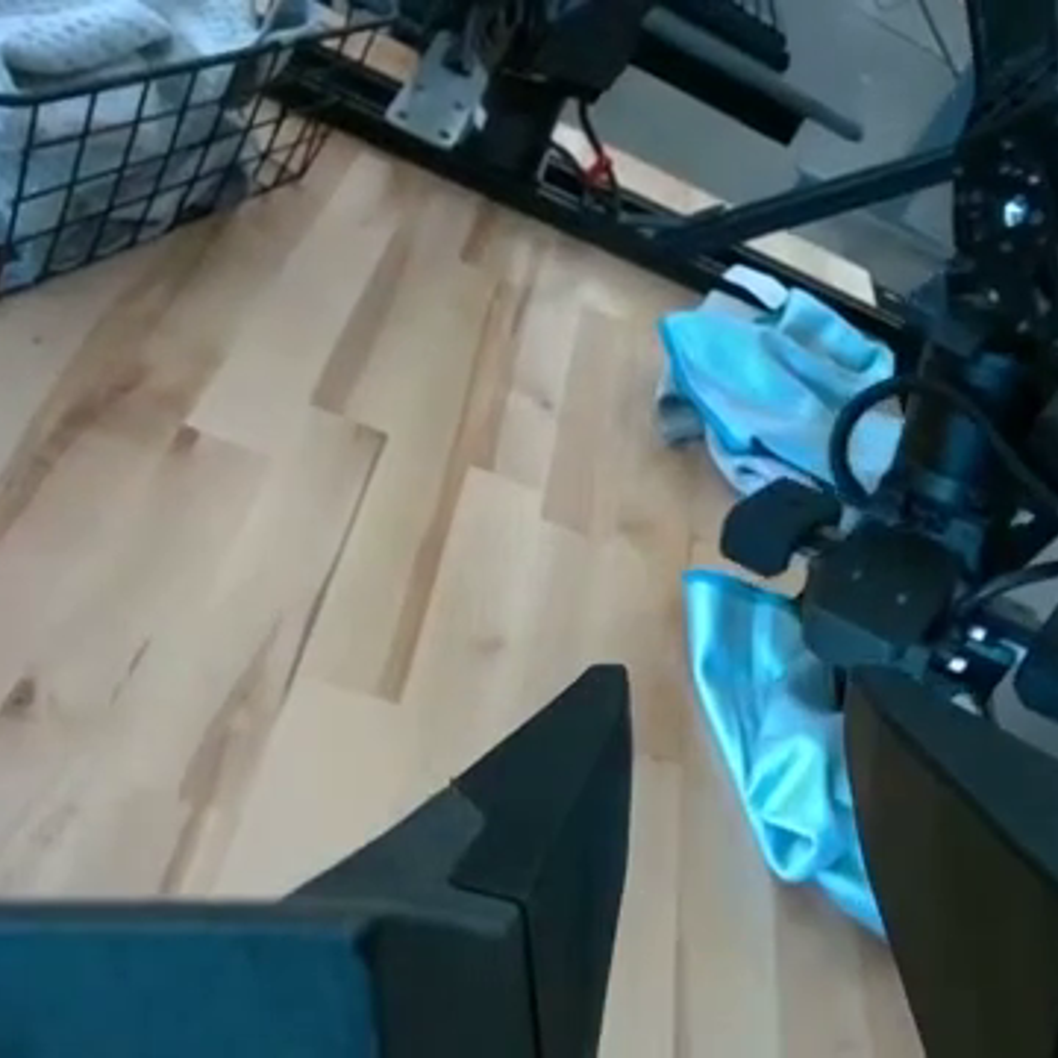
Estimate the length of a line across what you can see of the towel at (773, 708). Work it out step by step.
Actual size ≈ 17.8 cm
Edges: (721, 574), (858, 925)
Size in the image = sqrt((858 - 721)^2 + (925 - 574)^2) = 377 px
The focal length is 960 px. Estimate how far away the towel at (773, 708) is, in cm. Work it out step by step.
Depth = focal length * actual size / size in the image = 960 * 17.8 / 377 = 45.3 cm
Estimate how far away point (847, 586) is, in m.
0.422
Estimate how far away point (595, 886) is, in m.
0.080
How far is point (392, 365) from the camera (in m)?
0.533
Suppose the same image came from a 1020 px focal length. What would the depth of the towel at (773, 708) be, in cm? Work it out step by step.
Depth = focal length * actual size / size in the image = 1020 * 17.8 / 377 = 48.2 cm
